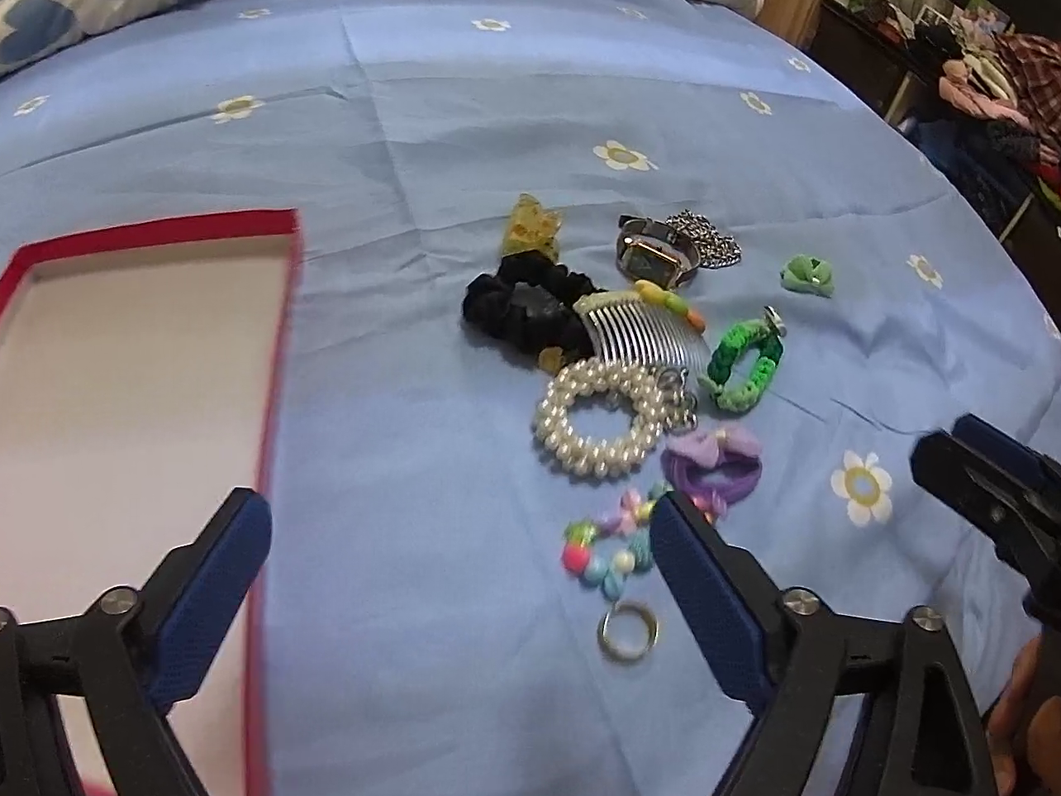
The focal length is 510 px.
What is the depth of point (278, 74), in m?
0.418
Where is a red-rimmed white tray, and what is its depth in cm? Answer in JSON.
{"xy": [104, 402], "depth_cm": 21.0}
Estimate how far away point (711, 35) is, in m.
0.656
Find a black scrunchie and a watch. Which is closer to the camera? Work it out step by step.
Black scrunchie: pixel (517, 306), depth ≈ 24.5 cm
Watch: pixel (655, 253), depth ≈ 28.0 cm
Depths: 24.5 < 28.0
Answer: black scrunchie
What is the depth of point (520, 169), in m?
0.343
